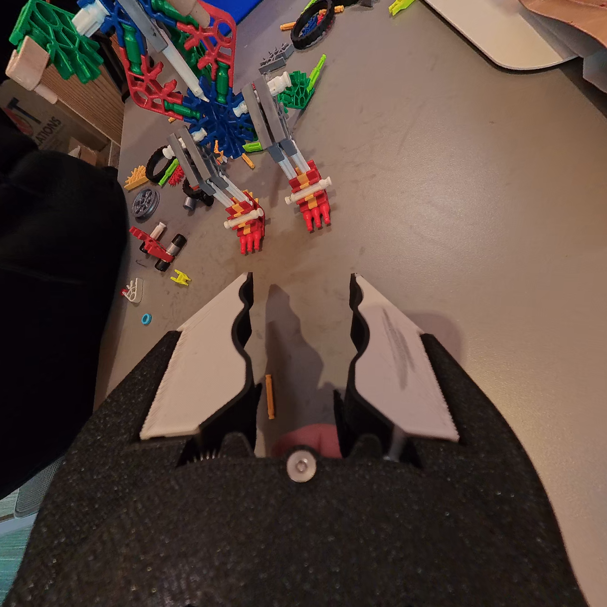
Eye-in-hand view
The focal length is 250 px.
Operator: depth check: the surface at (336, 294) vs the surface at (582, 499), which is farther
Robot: the surface at (336, 294)
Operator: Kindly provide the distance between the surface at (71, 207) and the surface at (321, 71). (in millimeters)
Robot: 264 mm
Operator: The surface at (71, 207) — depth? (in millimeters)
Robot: 246 mm
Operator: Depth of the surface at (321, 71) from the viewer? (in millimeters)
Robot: 221 mm
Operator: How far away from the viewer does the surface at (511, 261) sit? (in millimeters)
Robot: 123 mm
